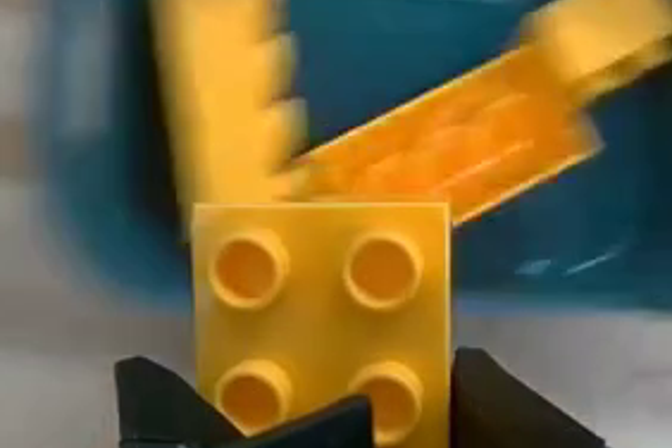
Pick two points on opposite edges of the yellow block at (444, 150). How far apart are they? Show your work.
Physical span ≈ 3.1 cm
Opposite edges: (419, 99), (478, 216)
Apparent span = sqrt((478 - 419)^2 + (216 - 99)^2) = 131 px
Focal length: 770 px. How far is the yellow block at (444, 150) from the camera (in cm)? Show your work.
Depth = focal length * physical span / apparent span = 770 * 3.1 / 131 = 18.2 cm
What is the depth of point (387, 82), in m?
0.210
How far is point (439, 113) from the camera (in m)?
0.182
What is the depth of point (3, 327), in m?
0.197
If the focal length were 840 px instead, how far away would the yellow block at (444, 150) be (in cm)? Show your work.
Depth = focal length * physical span / apparent span = 840 * 3.1 / 131 = 19.9 cm
